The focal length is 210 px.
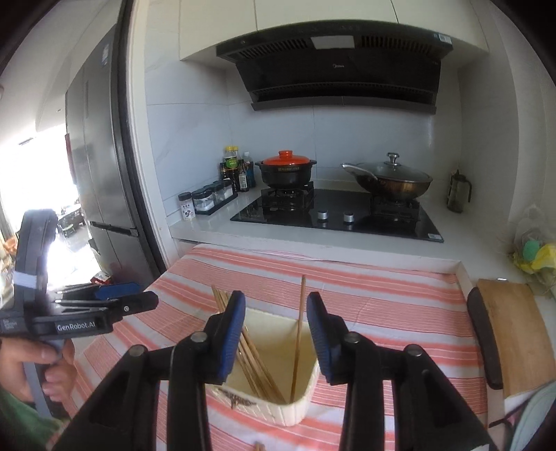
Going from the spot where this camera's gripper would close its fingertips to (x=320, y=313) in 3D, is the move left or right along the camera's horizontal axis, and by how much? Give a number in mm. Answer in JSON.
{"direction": "right", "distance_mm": 22}

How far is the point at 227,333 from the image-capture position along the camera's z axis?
0.085 metres

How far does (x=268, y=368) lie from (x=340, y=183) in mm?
946

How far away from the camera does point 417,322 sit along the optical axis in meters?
0.358

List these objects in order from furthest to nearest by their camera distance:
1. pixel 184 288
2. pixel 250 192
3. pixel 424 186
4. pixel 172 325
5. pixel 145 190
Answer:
1. pixel 250 192
2. pixel 145 190
3. pixel 424 186
4. pixel 184 288
5. pixel 172 325

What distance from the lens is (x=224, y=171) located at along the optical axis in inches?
40.96

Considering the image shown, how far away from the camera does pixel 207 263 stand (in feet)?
2.071

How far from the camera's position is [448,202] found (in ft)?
2.473

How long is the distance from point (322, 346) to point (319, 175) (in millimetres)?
1065

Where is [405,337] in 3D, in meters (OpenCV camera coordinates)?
(0.261, 0.195, 0.336)

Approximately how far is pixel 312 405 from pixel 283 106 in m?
1.082

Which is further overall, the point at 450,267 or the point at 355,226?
the point at 355,226

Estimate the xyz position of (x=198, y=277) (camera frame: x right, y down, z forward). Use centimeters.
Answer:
(-21.6, 10.7, 57.6)

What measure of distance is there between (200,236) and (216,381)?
72.0cm

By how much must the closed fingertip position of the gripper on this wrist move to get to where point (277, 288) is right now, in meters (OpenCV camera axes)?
(0.006, 0.083, 0.390)

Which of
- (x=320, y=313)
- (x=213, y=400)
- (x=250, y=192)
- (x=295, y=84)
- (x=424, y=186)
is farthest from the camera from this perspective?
(x=250, y=192)

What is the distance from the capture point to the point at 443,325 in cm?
33.1

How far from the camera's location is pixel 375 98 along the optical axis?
693 millimetres

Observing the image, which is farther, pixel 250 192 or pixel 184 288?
pixel 250 192

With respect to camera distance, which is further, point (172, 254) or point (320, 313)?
point (172, 254)

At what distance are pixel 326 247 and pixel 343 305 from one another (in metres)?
0.182

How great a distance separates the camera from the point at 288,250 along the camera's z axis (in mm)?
624

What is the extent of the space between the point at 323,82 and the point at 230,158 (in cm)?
59.6

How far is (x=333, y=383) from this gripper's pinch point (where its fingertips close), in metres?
0.068

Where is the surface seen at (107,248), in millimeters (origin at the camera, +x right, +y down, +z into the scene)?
(-1123, 61, 1118)

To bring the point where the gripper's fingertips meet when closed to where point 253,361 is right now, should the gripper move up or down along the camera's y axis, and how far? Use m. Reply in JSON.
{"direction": "down", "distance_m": 0.140}

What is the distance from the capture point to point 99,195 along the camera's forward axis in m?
0.858
